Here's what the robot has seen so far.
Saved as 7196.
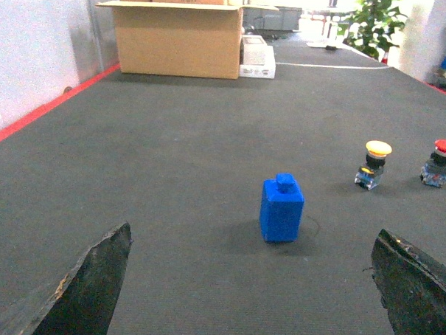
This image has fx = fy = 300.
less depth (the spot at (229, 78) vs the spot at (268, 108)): The spot at (268, 108)
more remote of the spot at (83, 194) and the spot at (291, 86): The spot at (291, 86)
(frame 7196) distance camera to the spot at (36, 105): 83.5 cm
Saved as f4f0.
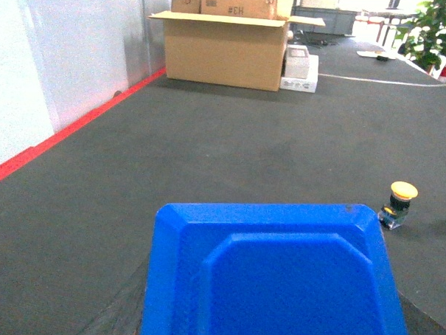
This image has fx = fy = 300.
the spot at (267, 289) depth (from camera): 6.2 cm
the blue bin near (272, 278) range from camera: 6.2 cm
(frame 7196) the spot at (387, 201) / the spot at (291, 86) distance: 69.7 cm
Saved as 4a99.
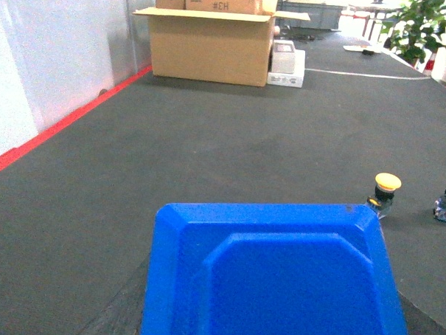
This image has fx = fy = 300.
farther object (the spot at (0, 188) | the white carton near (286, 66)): The white carton near (286, 66)
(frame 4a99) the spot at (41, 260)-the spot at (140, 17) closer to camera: The spot at (41, 260)
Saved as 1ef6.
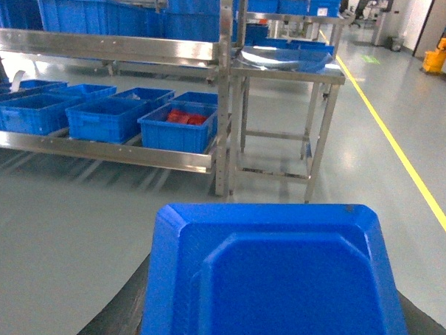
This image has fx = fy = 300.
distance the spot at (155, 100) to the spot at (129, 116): 37.0 cm
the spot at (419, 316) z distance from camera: 7.0 cm
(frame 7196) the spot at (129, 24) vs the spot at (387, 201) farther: The spot at (129, 24)
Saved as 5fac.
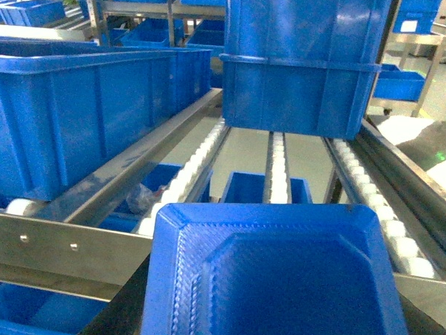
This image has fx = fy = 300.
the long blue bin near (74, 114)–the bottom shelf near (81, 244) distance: 16.8 cm
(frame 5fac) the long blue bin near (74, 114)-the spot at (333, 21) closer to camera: The long blue bin near (74, 114)
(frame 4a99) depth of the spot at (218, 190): 58.5 cm
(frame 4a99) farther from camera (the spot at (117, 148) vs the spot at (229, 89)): The spot at (229, 89)
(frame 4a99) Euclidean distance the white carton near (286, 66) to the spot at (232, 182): 72.6 cm
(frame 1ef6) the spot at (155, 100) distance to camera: 204.4 cm
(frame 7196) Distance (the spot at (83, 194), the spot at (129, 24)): 80.3 cm
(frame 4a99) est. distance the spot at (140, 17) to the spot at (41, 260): 113.0 cm
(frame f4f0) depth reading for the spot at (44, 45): 71.9 cm
